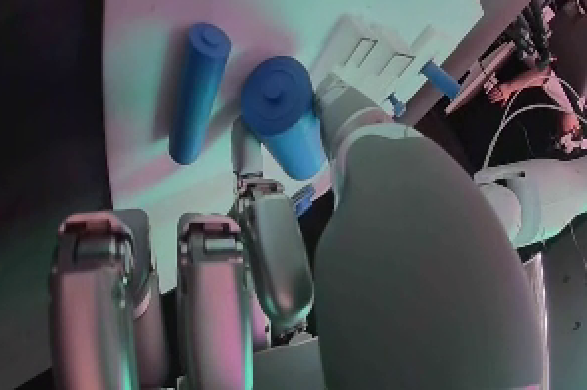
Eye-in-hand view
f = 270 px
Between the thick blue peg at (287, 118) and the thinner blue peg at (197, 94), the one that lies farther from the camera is the thick blue peg.
